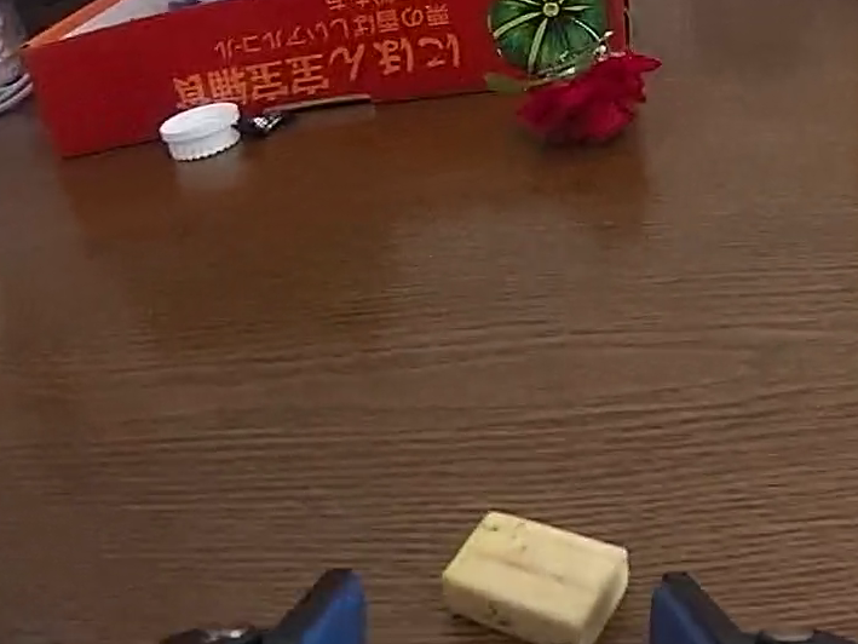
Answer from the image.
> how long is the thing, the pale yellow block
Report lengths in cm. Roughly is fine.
3cm
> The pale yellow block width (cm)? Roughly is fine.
2cm
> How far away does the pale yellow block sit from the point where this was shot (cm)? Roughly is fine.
16cm
